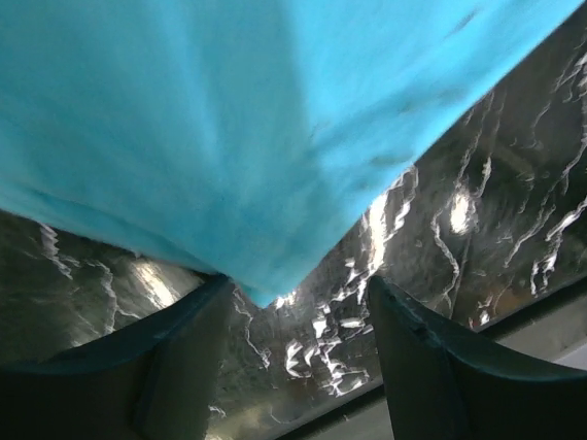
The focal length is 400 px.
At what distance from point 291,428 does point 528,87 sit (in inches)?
9.41

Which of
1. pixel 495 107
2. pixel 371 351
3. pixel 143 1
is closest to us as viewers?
pixel 143 1

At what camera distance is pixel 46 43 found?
0.272 feet

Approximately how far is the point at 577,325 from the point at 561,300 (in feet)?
0.237

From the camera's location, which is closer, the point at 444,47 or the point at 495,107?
the point at 444,47

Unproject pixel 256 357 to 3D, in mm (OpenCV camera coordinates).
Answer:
(-18, 66, 191)

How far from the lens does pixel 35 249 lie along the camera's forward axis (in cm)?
11.3

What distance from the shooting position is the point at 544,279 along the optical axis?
0.894ft

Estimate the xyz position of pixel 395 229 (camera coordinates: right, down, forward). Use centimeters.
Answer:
(4.4, 0.4, 17.2)

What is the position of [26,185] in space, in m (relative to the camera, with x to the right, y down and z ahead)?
(-0.065, -0.008, 0.098)

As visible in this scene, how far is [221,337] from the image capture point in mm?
136

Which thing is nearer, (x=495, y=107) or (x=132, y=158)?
(x=132, y=158)

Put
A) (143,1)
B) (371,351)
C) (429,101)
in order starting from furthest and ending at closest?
(371,351) → (429,101) → (143,1)

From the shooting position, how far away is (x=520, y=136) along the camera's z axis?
0.547 feet

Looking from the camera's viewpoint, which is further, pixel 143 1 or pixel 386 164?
pixel 386 164

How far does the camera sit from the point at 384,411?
0.303m

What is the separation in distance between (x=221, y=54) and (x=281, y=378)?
0.171m

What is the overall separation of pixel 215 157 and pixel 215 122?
0.010m

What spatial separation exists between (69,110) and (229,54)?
39 millimetres

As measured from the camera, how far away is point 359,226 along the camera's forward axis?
6.38 inches

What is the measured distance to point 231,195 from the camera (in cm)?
12.2

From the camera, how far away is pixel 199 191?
0.117 metres

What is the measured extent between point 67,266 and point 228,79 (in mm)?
73
